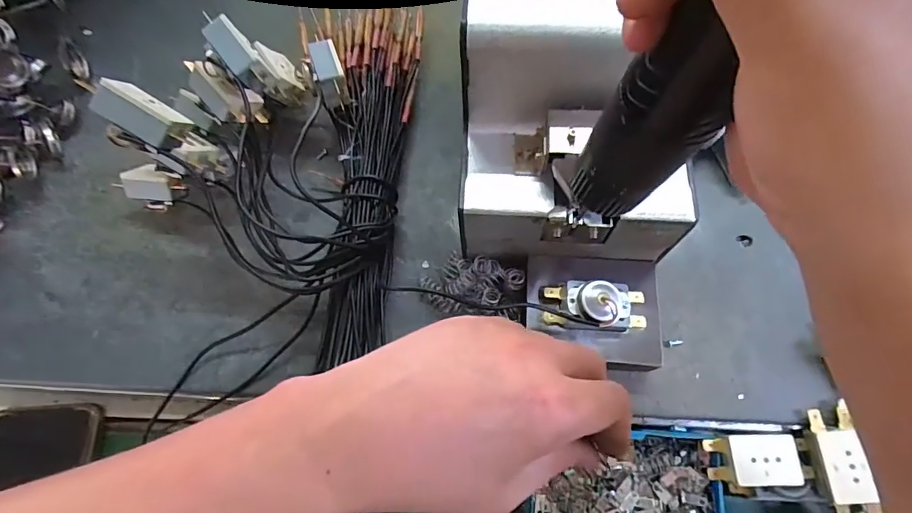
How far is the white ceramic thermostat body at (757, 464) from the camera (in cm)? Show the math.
Edge pixels: (707, 471), (802, 467)
Real size ~ 5.7 cm
Size in the image = sqrt((802 - 707)**2 + (471 - 467)**2) = 95 px
Focal length ~ 460 px
Depth = focal length * real size / size in the image = 460 * 5.7 / 95 = 27.6 cm
